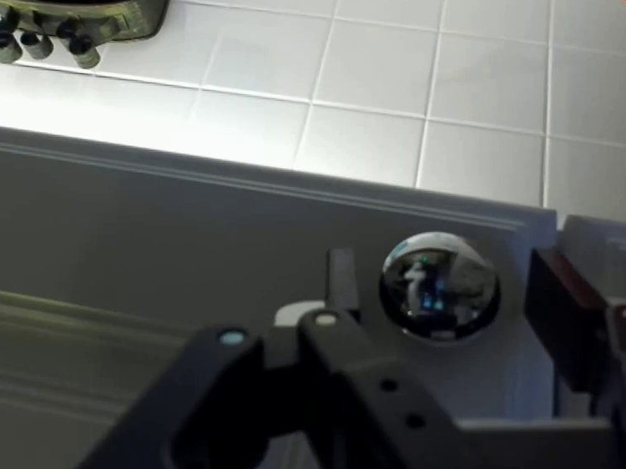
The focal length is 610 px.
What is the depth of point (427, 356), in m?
0.170
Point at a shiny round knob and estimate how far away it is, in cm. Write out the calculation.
Pixel: (440, 290)
Opposite edges: (381, 286), (498, 286)
Span in pixels = 498 − 381 = 117 px
Actual span ≈ 3.3 cm
Depth = focal length × actual span ÷ span in pixels = 610 × 3.3 ÷ 117 = 17.2 cm
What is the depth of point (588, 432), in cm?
9.4
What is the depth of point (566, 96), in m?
0.600
